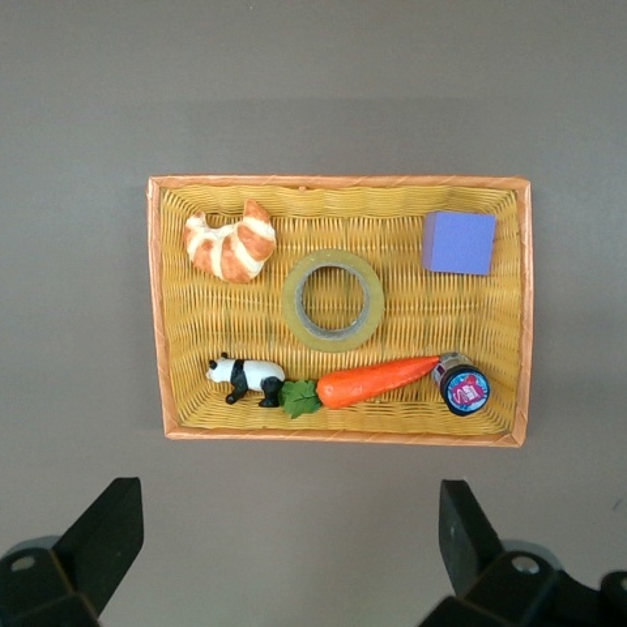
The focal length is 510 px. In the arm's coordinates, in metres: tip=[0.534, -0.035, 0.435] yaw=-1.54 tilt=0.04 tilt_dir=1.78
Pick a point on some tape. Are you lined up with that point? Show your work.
Tape: at (328, 340)
Going straight down, the gripper lands at: (329, 340)
Gap right in the picture ≈ -0.001 m
Gap up in the picture ≈ 0.000 m
Picture right, in the arm's axes = (cos(yaw), sin(yaw)) = (cos(-1.54), sin(-1.54)) = (0.031, -1.000)
Picture up, in the arm's axes = (-sin(yaw), cos(yaw)) = (1.000, 0.031)
Move = gap right × picture right + gap up × picture up = -0.001 × (0.031, -1.000) + 0.000 × (1.000, 0.031) = (0.000, 0.001) m
Target = tip + move = (0.534, -0.035) + (0.000, 0.001) = (0.534, -0.034) m
Distance to move = √(0.000² + 0.001²) = 0.001 m
Lined up (within 0.02 m)? 0.001 < 0.02, so yes
